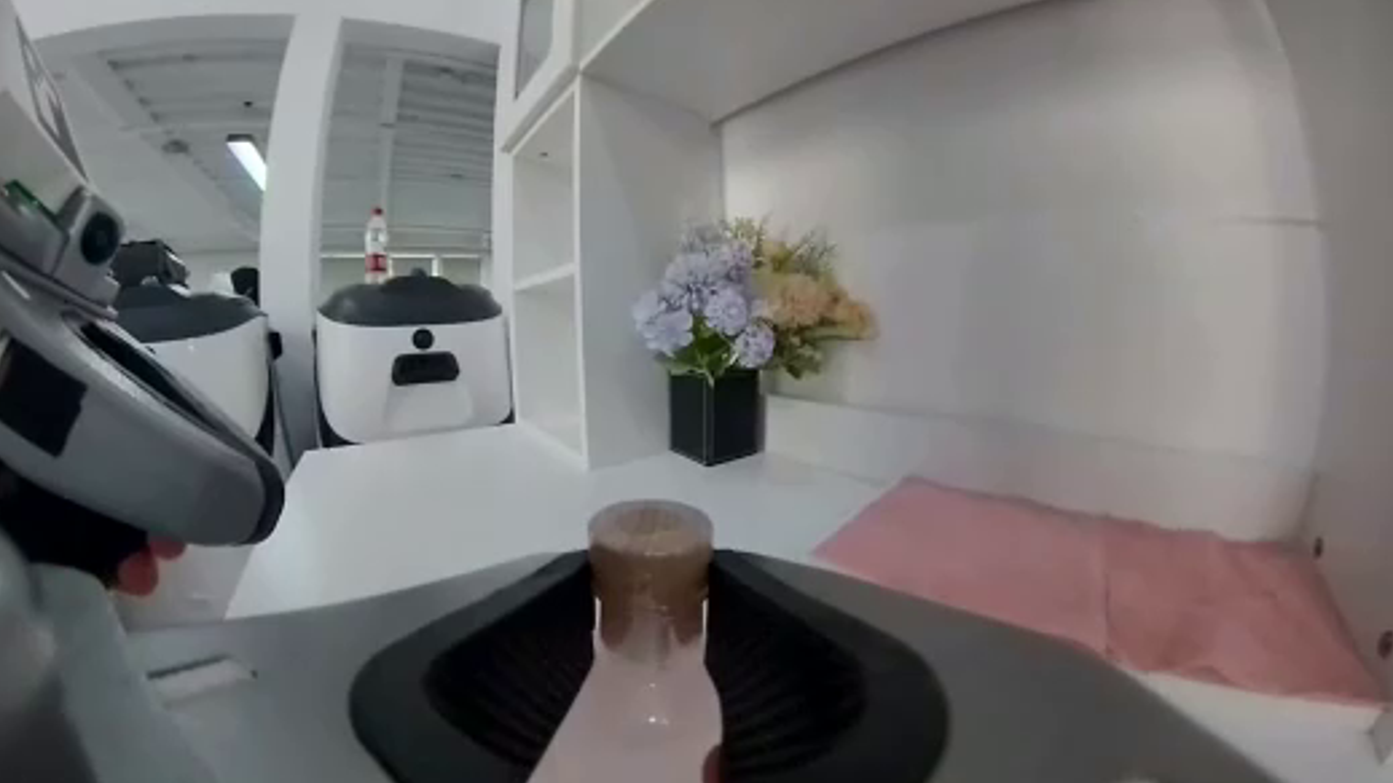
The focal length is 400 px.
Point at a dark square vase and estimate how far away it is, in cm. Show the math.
Location: (715, 414)
Edge pixels: (668, 419), (762, 415)
Size in the image = sqrt((762 - 668)^2 + (419 - 415)^2) = 94 px
Real size: about 12.1 cm
Depth = focal length * real size / size in the image = 400 * 12.1 / 94 = 51.5 cm
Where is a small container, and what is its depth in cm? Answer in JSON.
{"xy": [648, 612], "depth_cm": 8.5}
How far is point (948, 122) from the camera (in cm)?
33.2
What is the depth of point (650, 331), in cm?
39.9
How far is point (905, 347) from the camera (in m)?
0.399
